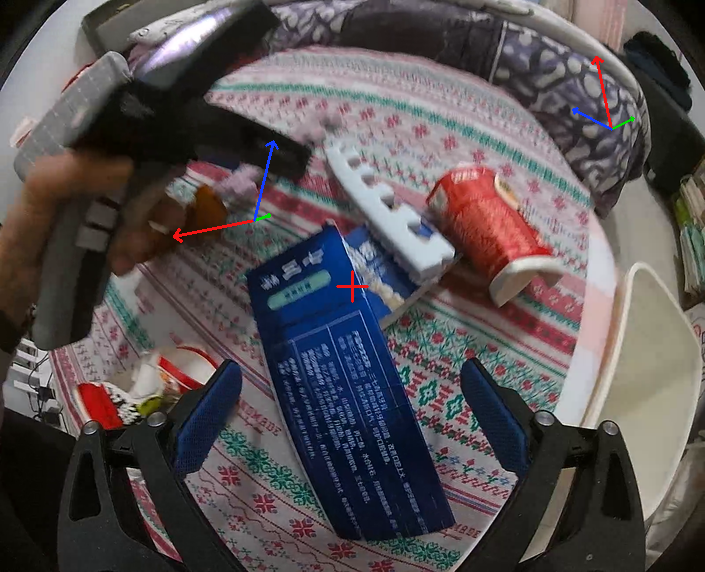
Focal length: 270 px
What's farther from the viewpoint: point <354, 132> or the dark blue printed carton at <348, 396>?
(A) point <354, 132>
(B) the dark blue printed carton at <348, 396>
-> A
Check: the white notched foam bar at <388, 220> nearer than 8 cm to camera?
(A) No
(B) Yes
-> A
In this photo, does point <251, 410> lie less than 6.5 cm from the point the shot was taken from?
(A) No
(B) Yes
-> A
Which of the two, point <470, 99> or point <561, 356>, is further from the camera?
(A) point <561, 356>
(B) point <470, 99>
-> B
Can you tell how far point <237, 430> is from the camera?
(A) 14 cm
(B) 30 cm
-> A
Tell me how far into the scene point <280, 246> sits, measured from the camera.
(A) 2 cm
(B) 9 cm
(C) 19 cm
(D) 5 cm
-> C
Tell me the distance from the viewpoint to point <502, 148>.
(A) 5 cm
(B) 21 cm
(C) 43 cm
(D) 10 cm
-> B
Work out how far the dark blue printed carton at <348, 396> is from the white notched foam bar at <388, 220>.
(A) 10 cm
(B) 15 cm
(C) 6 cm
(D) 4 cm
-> A
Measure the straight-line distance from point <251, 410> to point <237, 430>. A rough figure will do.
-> 2 cm.
